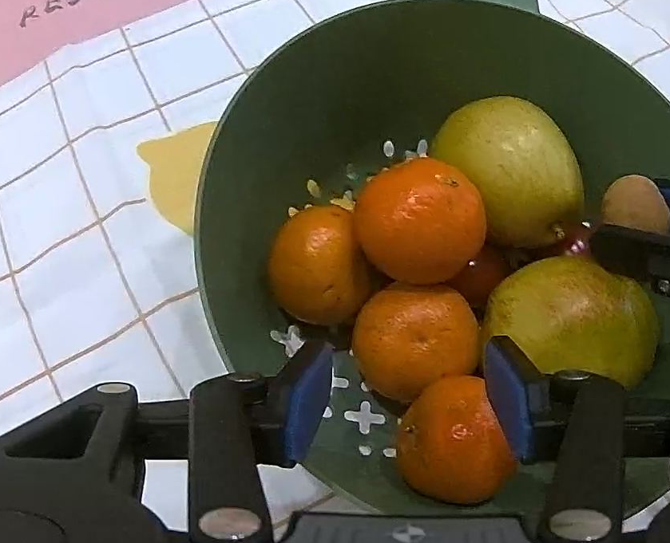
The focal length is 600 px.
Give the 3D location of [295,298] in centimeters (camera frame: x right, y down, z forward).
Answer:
(-1.4, 1.0, 21.4)

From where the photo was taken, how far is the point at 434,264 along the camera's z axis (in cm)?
20.3

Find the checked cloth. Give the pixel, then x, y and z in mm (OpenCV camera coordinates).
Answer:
(4, 196), at (-164, -32, 258)

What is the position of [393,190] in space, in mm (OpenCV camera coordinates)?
(20, -27, 199)

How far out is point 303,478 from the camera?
212mm

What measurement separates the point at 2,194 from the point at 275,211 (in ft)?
0.480

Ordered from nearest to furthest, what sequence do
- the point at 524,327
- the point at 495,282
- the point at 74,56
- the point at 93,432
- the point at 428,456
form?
the point at 93,432, the point at 428,456, the point at 524,327, the point at 495,282, the point at 74,56

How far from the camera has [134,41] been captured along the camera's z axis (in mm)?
299

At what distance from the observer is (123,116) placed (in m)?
0.277

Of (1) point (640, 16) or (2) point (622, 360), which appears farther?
(1) point (640, 16)

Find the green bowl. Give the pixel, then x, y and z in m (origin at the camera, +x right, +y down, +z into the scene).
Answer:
(339, 84), at (0.001, -0.073, 0.225)

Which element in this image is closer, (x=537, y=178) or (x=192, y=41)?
(x=537, y=178)

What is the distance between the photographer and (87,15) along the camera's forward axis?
0.308 m

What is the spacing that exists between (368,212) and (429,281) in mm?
34

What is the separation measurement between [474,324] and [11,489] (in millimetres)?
177

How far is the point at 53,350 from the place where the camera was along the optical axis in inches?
9.12

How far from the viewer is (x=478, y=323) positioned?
21.8cm

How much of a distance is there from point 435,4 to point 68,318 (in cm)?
19.9

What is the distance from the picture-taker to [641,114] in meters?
0.215
